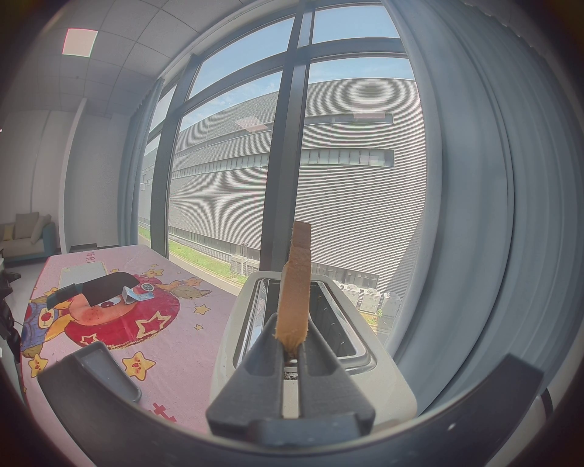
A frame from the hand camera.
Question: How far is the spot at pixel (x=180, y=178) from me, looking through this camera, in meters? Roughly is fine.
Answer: That's 1.19m.

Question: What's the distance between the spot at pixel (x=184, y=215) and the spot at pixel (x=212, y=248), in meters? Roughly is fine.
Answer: That's roughly 0.48m.

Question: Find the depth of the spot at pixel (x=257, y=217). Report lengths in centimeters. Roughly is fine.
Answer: The depth is 80cm.

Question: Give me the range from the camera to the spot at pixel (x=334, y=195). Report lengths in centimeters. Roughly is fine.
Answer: Its depth is about 62cm.

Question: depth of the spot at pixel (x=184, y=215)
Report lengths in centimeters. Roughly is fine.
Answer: I'd estimate 117cm.

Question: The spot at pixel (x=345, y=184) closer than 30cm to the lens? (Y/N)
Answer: N.

